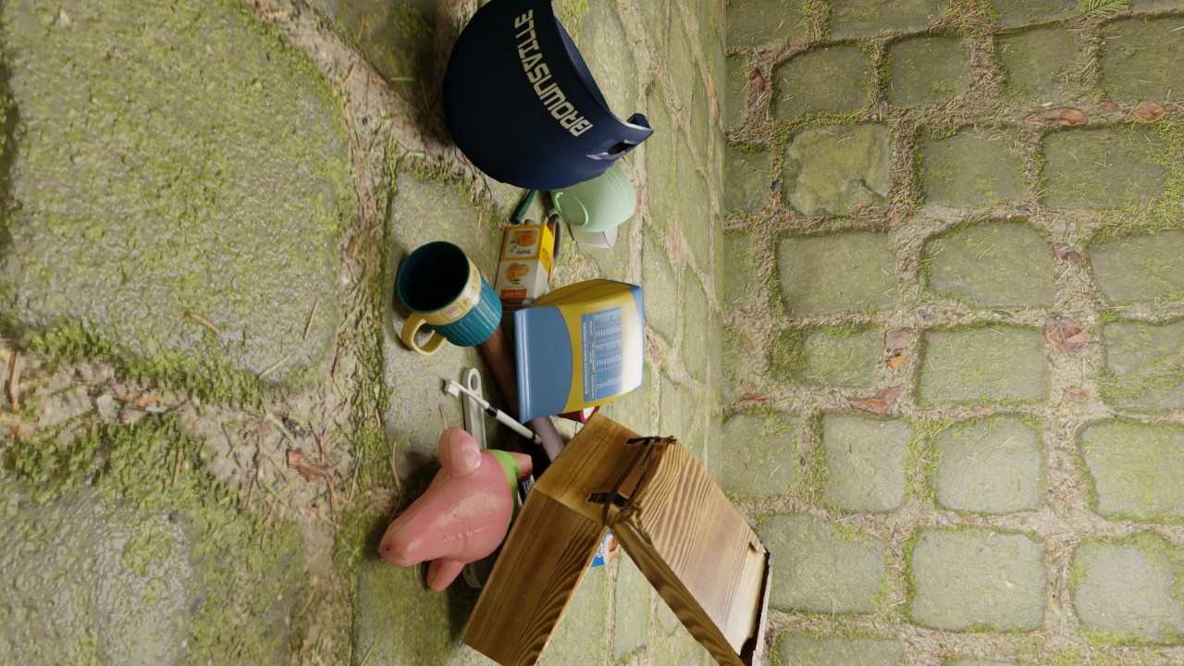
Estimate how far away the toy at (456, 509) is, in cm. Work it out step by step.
Endpoints: (515, 451), (434, 591)
Actual span ≈ 17.5 cm
Span in the image = √((515 − 434)² + (591 − 451)²) = 162 px
Focal length ≈ 850 px
Distance from the camera = focal length × actual span ÷ span in the image = 850 × 17.5 ÷ 162 = 91.8 cm
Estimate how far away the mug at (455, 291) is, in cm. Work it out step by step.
Endpoints: (432, 241), (432, 354)
Actual span ≈ 12.3 cm
Span in the image = 354 − 241 = 113 px
Distance from the camera = focal length × actual span ÷ span in the image = 850 × 12.3 ÷ 113 = 92.5 cm
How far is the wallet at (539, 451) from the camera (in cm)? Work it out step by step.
Endpoints: (526, 423), (546, 470)
Actual span ≈ 7.1 cm
Span in the image = √((546 − 526)² + (470 − 423)²) = 51 px
Distance from the camera = focal length × actual span ÷ span in the image = 850 × 7.1 ÷ 51 = 118.3 cm
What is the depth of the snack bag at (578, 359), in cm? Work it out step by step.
Endpoints: (578, 281), (578, 410)
Actual span ≈ 17.4 cm
Span in the image = 410 − 281 = 129 px
Distance from the camera = focal length × actual span ÷ span in the image = 850 × 17.4 ÷ 129 = 114.7 cm
